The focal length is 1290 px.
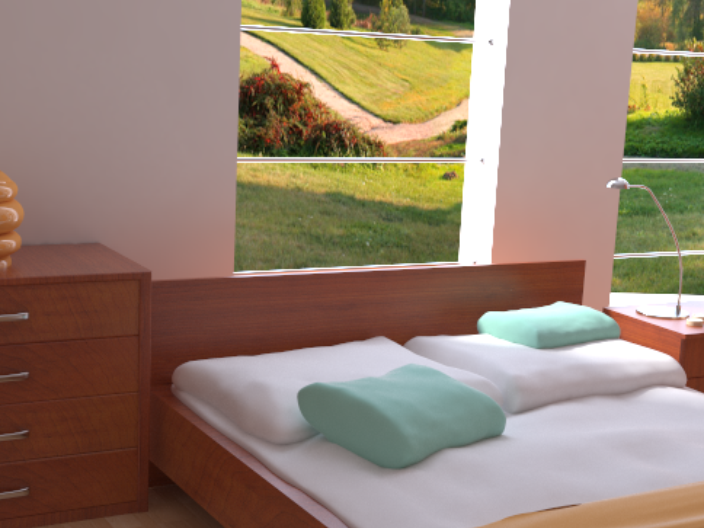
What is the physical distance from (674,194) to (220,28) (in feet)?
11.9

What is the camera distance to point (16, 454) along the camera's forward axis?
3.10 meters

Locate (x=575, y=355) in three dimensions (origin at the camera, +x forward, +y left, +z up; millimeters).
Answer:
(3485, -610, -250)

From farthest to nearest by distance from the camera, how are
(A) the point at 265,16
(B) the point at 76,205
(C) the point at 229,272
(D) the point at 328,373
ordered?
1. (A) the point at 265,16
2. (C) the point at 229,272
3. (B) the point at 76,205
4. (D) the point at 328,373

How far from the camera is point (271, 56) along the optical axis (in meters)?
5.92

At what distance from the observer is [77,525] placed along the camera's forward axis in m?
3.17

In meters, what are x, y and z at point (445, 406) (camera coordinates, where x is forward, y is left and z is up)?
(2.91, -0.21, -0.32)

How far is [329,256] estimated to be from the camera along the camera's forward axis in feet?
20.4

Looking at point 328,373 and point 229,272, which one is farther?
point 229,272

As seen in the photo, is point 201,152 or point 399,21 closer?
point 201,152

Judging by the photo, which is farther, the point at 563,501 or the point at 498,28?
the point at 498,28

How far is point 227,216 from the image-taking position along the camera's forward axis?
3.69m

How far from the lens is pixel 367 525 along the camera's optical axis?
2.46 m

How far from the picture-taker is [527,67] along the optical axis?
4080 mm

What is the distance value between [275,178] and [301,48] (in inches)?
23.7

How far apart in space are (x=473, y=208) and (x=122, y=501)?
1.58m

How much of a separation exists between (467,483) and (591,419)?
62 cm

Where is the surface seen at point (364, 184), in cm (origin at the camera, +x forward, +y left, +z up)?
(621, -6, 38)

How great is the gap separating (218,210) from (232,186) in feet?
0.25

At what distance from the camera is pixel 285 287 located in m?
3.53

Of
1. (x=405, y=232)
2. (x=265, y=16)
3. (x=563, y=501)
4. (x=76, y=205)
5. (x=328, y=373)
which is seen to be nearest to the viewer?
(x=563, y=501)

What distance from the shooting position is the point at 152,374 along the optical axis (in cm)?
340

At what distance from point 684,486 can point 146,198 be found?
1.69 m
